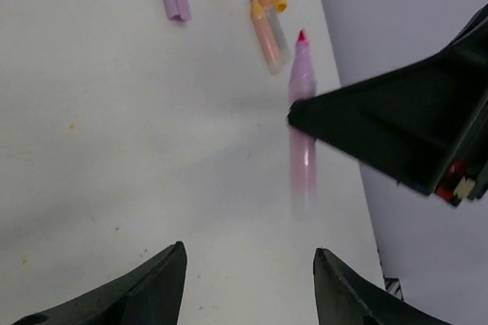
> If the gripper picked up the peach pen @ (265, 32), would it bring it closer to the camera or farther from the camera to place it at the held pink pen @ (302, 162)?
closer
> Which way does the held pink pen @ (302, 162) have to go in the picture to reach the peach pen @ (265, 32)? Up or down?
up
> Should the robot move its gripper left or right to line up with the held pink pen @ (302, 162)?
right
